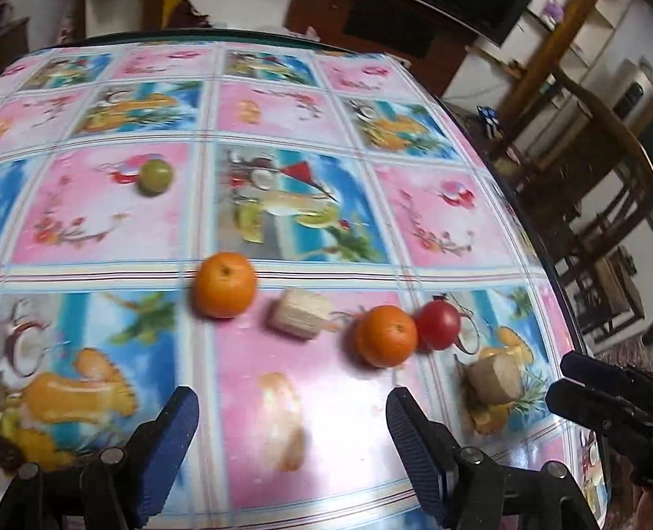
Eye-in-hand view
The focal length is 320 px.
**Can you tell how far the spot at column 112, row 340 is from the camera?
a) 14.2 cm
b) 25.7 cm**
a

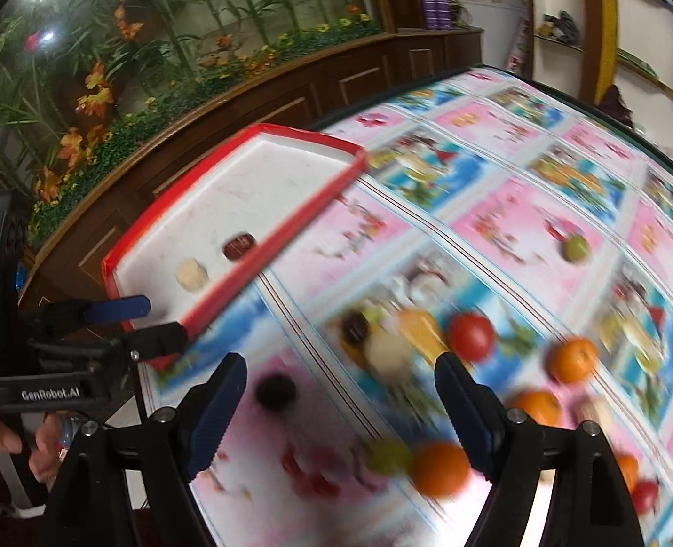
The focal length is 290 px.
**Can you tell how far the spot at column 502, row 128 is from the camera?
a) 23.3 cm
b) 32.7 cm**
b

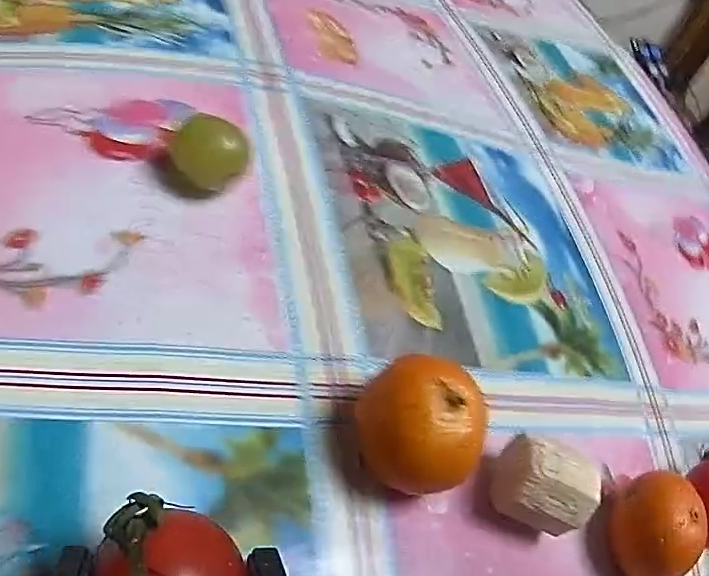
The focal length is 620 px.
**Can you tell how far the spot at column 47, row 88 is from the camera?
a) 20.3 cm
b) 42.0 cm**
a

